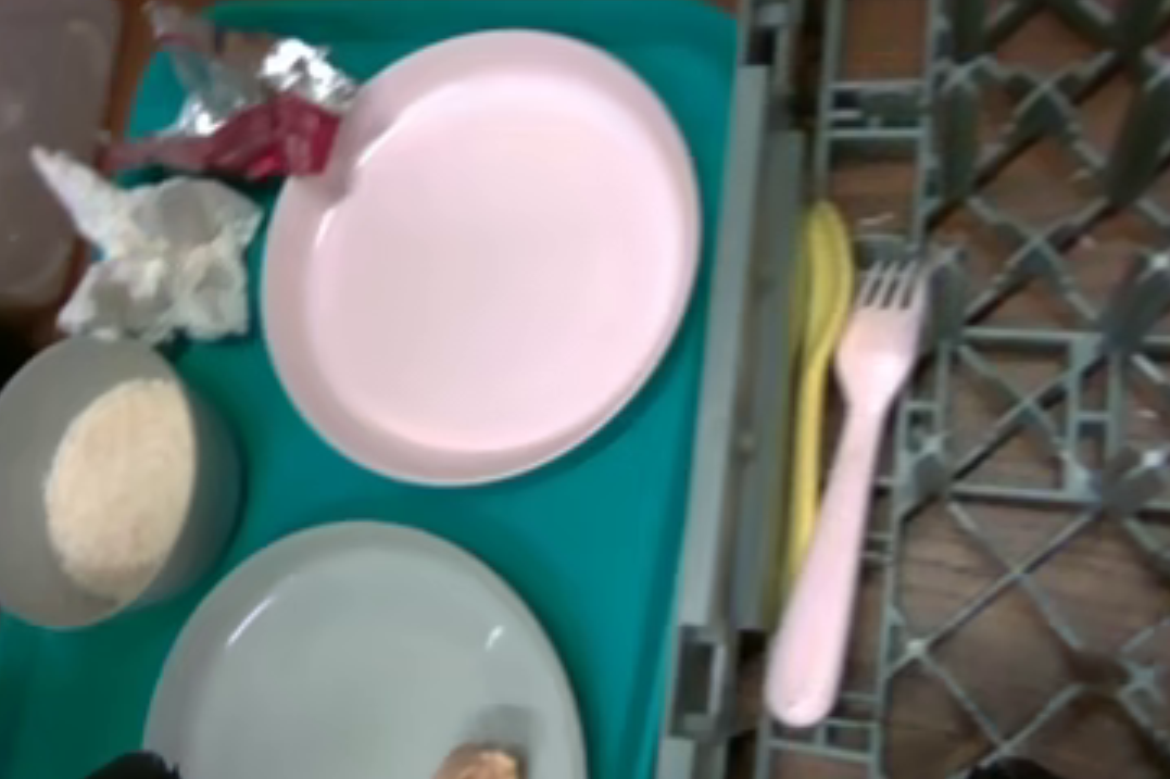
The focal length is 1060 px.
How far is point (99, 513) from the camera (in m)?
0.460
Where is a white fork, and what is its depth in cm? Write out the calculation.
Position in the image: (881, 343)
Opposite edges: (789, 724), (899, 261)
Span in pixels = sqrt((899 - 789)**2 + (724 - 261)**2) = 476 px
Physical span ~ 15.6 cm
Depth = focal length * physical span / span in pixels = 1060 * 15.6 / 476 = 34.7 cm
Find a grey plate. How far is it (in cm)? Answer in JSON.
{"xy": [360, 656], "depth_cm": 41.5}
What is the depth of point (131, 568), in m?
0.449
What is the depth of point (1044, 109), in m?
0.355
